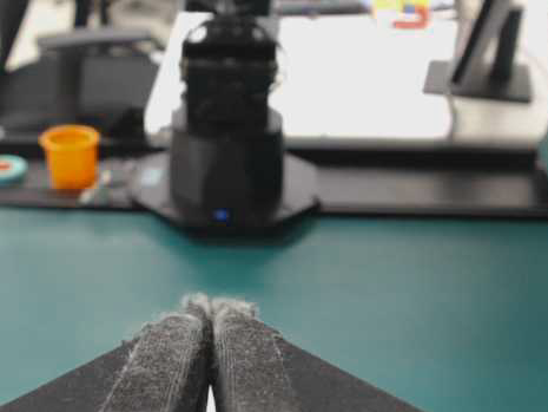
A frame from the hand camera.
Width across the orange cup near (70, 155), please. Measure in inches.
That'd be about 2.2 inches.
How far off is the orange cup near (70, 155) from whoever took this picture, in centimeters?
Its depth is about 80.1 centimeters.
